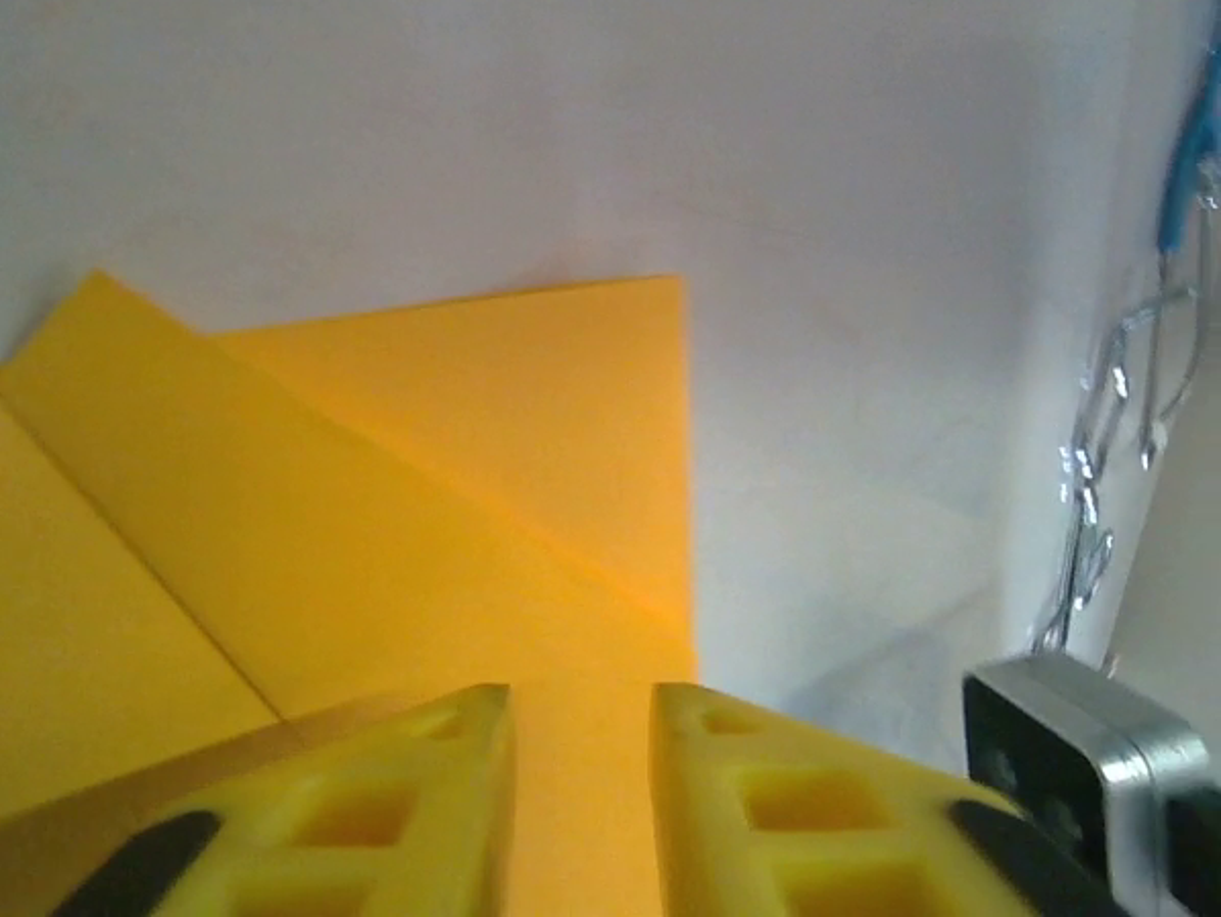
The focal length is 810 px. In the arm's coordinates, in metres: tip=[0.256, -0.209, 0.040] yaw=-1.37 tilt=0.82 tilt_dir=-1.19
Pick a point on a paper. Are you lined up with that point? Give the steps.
Paper: pixel (429, 462)
Spot straight below the gripper: (442, 638)
Gap right in the picture ≈ 0.000 m
Gap up in the picture ≈ 0.026 m
Picture right, in the arm's axes = (cos(yaw), sin(yaw)) = (cos(-1.37), sin(-1.37)) = (0.199, -0.980)
Picture up, in the arm's axes = (-sin(yaw), cos(yaw)) = (0.980, 0.199)
Move = gap right × picture right + gap up × picture up = 0.000 × (0.199, -0.980) + 0.026 × (0.980, 0.199) = (0.025, 0.005) m
Goal = tip + move = (0.256, -0.209) + (0.025, 0.005) = (0.281, -0.204) m
Distance to move = √(0.025² + 0.005²) = 0.025 m
Lined up (within 0.02 m)? 0.025 ≥ 0.02, so no
